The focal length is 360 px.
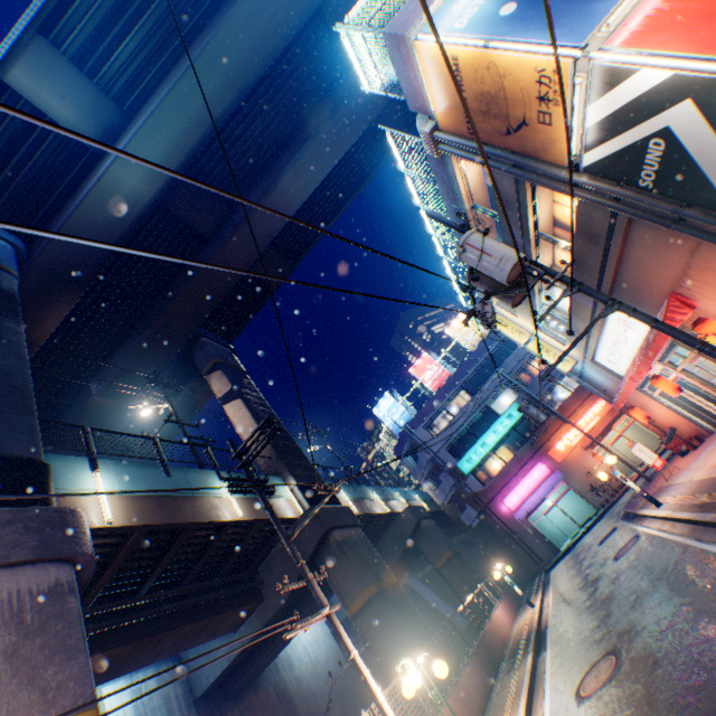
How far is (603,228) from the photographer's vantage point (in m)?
9.95

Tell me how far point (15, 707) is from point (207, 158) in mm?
23082

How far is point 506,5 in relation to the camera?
799 centimetres

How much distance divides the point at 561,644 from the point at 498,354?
26647mm

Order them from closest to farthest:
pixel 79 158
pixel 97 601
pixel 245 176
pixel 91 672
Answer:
pixel 91 672 < pixel 97 601 < pixel 79 158 < pixel 245 176

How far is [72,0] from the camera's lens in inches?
581

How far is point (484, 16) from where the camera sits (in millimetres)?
8180

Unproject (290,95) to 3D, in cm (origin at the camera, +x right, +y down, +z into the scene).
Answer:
(-407, -1577, 2152)

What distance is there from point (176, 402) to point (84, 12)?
21.0 metres

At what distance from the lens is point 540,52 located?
23.3ft

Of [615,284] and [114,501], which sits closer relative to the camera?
[114,501]

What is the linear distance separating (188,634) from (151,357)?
1668 centimetres

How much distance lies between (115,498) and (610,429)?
32660 mm

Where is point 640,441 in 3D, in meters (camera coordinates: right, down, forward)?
(23.46, 6.92, 29.73)

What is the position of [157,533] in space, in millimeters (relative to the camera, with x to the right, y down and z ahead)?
(-6617, 5769, 11797)

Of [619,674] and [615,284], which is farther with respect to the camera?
[615,284]

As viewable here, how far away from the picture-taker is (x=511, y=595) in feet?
74.6

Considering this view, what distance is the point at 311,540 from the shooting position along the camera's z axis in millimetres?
16234

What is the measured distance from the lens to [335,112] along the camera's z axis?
22.1 meters

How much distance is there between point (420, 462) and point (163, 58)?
111ft

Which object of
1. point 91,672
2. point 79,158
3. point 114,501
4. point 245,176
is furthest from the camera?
point 245,176

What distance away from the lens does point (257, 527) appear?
15141 mm

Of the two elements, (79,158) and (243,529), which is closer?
(243,529)
